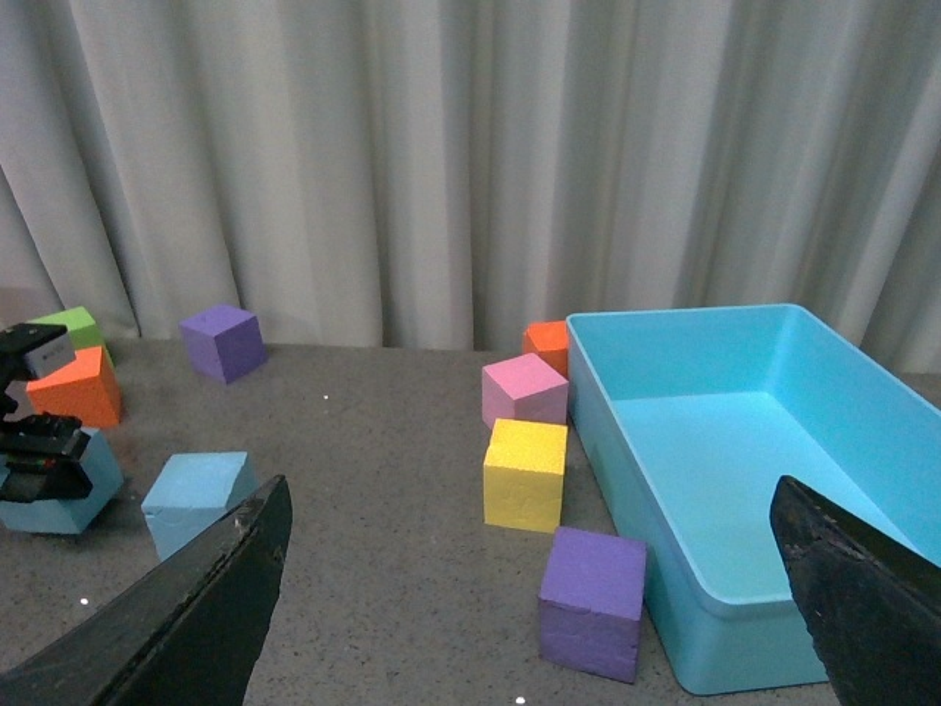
What's the remaining forward stroke to the blue block near (200, 486)?
23.7 cm.

Would you say the blue block near (200, 486) is left or right of the gripper?
Left.

